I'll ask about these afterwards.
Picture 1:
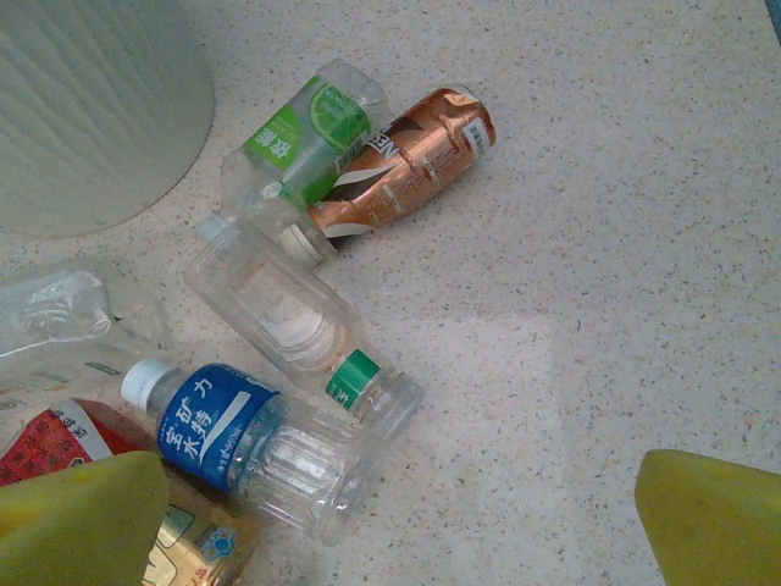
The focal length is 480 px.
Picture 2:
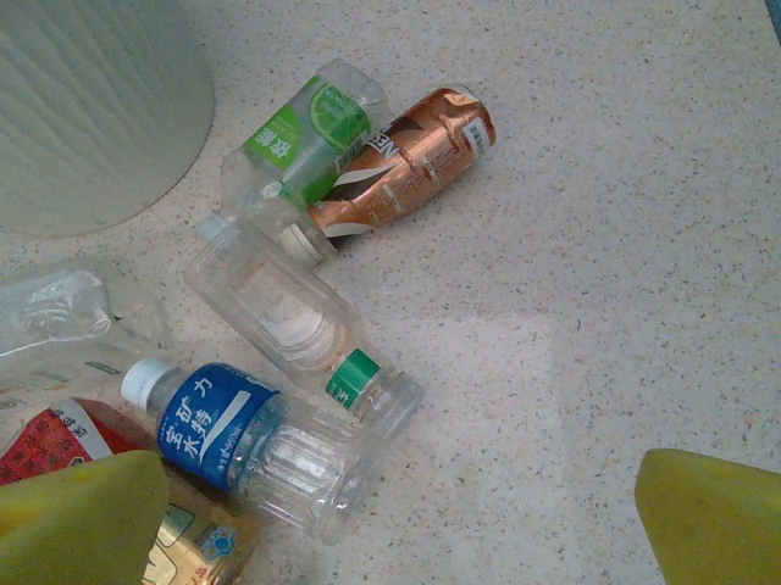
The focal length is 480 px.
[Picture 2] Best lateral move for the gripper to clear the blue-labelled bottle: right.
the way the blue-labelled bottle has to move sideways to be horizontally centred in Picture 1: right.
